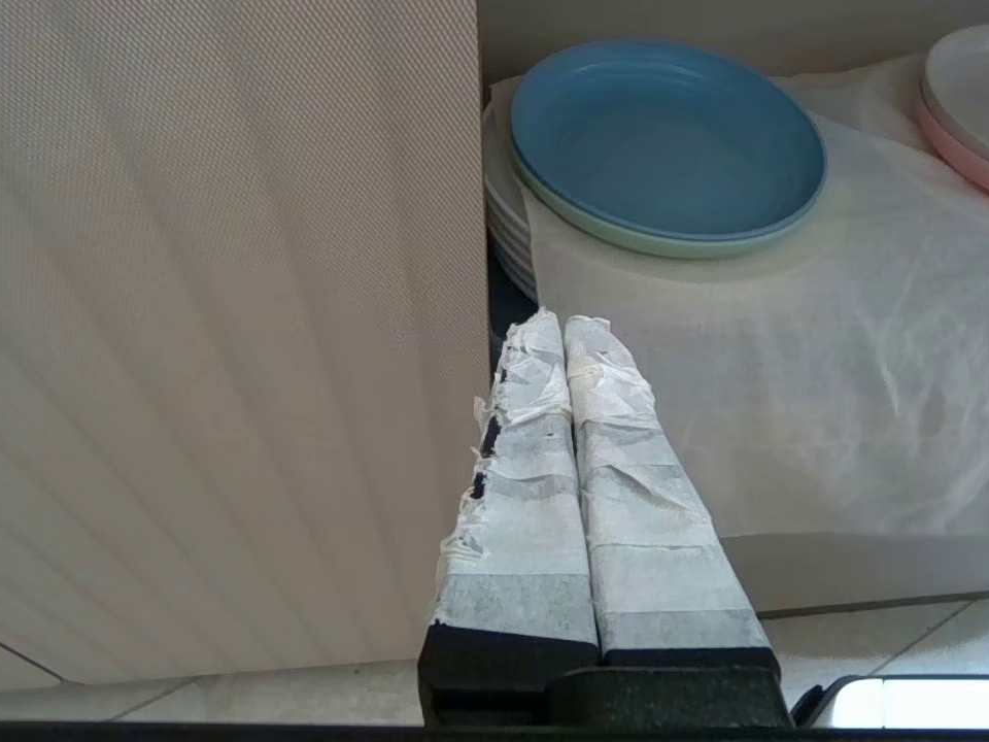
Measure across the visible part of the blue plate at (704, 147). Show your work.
True size ~ 19.2 cm
Opposite edges: (513, 106), (825, 173)
Apparent size = sqrt((825 - 513)**2 + (173 - 106)**2) = 319 px
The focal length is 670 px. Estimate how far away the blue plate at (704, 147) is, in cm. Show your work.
Distance = focal length * true size / apparent size = 670 * 19.2 / 319 = 40.3 cm
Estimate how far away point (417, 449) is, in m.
0.371
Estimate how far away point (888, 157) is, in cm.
42.8
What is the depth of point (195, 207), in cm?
24.0
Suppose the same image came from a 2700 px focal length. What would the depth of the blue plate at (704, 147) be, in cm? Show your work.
Distance = focal length * true size / apparent size = 2700 * 19.2 / 319 = 162.5 cm
